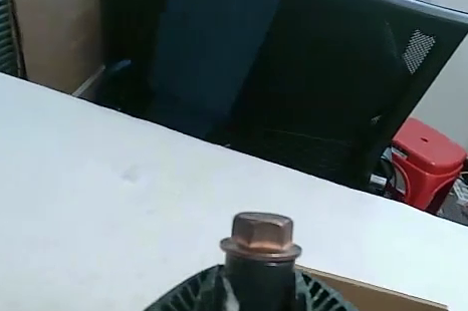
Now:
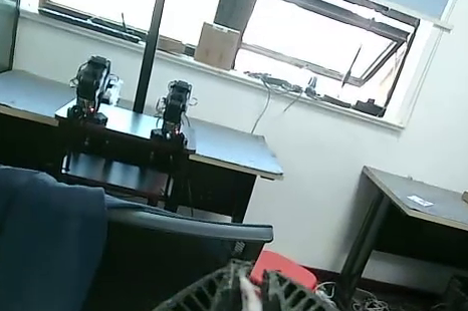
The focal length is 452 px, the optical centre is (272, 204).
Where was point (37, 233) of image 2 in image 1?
out of view
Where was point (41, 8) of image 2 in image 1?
out of view
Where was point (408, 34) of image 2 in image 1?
out of view
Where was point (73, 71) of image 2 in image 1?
out of view
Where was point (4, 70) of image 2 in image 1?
out of view
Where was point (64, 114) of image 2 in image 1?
out of view
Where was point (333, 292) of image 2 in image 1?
out of view
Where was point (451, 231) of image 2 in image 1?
out of view
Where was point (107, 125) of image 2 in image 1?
out of view
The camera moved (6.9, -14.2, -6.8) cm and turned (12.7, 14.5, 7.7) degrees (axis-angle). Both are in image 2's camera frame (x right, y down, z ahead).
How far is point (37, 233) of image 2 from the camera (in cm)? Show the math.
Match in image 1: out of view, so can't triangulate
Depth by eye ≈ 53.4 cm
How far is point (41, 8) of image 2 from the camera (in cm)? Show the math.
Match in image 1: out of view, so can't triangulate
Depth by eye ≈ 188.0 cm
